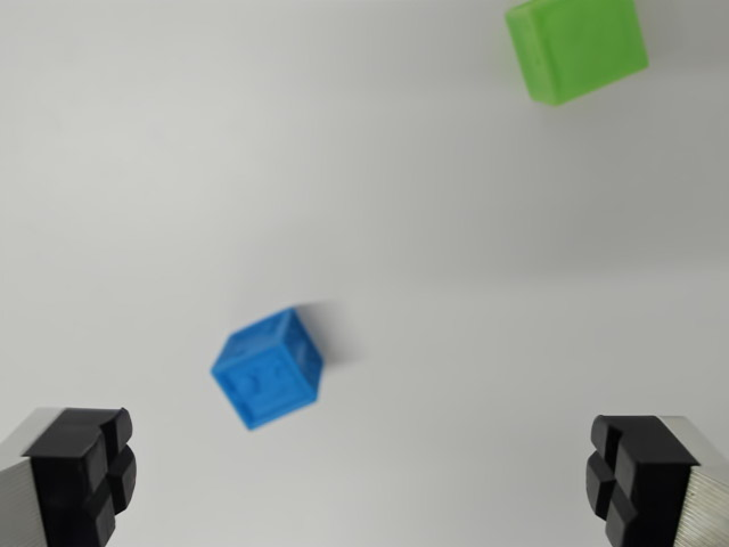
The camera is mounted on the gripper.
Prompt: Estimate how far from the lens the larger green cube at (576, 46) is. Use cm.
Response: 30.9 cm

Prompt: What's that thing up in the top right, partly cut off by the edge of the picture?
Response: It's a bright green block.

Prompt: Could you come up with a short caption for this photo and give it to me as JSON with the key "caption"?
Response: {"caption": "Two colourful blocks on a pale surface, seen from above a gripper"}

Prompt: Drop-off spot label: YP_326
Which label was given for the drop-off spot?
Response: The drop-off spot is labelled YP_326.

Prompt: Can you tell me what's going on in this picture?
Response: A blue cube and a green block sit on a plain, pale surface, with two dark gripper fingers showing at the lower corners.

